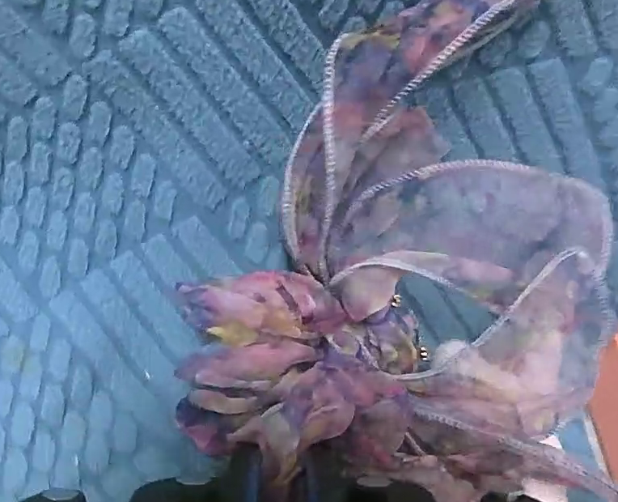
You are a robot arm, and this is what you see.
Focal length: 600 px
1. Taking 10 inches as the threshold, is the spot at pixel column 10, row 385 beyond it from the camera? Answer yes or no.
No.
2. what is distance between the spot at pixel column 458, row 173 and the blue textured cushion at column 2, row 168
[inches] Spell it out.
Five inches.
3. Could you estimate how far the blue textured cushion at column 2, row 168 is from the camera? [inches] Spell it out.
Six inches.
